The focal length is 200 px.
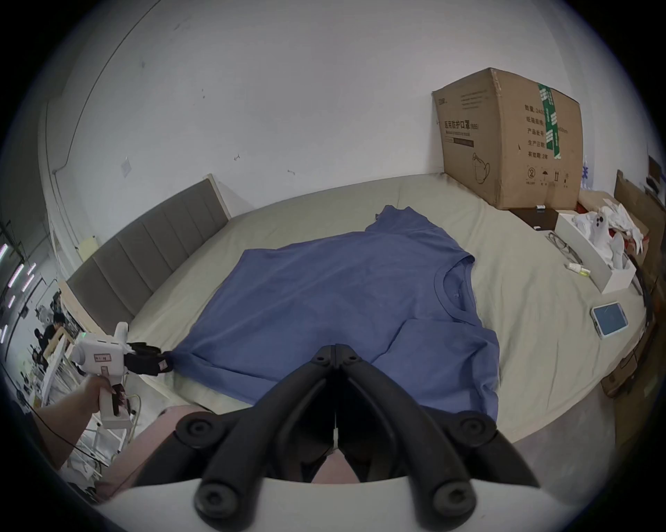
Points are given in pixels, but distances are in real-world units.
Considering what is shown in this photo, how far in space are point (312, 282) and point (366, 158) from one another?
2.989 ft

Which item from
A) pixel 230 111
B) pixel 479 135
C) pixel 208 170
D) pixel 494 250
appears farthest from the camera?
pixel 208 170

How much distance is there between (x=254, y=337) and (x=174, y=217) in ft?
3.208

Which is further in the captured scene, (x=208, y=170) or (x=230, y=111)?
(x=208, y=170)

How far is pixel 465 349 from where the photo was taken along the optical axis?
222 mm

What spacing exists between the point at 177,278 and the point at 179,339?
19.09 inches

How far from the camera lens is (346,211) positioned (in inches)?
29.94

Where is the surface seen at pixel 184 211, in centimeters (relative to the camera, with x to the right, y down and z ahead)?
(-87.9, -32.7, 91.8)

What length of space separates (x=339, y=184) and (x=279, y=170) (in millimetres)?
394

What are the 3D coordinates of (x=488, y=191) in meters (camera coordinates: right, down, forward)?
(0.592, -0.286, 0.561)

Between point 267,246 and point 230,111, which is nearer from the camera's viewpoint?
point 267,246

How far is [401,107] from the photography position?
0.808m

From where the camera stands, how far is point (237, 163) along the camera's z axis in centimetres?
110.6

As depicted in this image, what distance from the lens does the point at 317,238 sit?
626 mm

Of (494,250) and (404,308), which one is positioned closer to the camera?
(404,308)

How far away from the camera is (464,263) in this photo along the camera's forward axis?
360mm

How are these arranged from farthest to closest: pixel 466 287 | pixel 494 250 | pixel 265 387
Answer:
pixel 494 250 > pixel 466 287 > pixel 265 387

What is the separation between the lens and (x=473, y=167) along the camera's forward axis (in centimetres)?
62.2

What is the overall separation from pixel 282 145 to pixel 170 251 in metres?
0.888

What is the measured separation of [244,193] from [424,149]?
120.7 centimetres

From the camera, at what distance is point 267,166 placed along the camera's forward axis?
1.109 metres

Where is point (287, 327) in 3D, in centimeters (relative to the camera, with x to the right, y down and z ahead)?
(-8.7, 11.7, 35.9)

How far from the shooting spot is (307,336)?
1.084 ft
